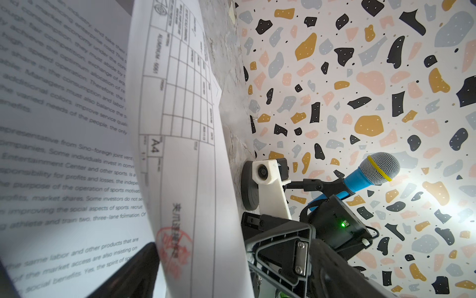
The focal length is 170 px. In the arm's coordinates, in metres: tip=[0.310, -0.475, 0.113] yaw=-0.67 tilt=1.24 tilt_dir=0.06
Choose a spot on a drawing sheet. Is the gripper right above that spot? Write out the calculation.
Drawing sheet: at (172, 88)
Going straight down, the gripper lands at: (121, 237)
Offset right in the picture ≈ -0.041 m, after correcting for the viewing angle (in raw pixels, the point is right of the landing spot)
Offset up in the picture ≈ 0.076 m
Picture right, in the arm's axes = (cos(yaw), sin(yaw)) = (cos(-0.67), sin(-0.67)) = (0.784, -0.621)
Picture up, in the arm's axes = (-sin(yaw), cos(yaw)) = (0.621, 0.784)
Move = offset right × picture right + offset up × picture up = -0.041 × (0.784, -0.621) + 0.076 × (0.621, 0.784) = (0.015, 0.085) m
New position = tip + move = (0.310, -0.475) + (0.015, 0.085) = (0.325, -0.390) m
Length of the move = √(0.015² + 0.085²) = 0.086 m
Lined up (within 0.02 m)? 0.086 ≥ 0.02, so no
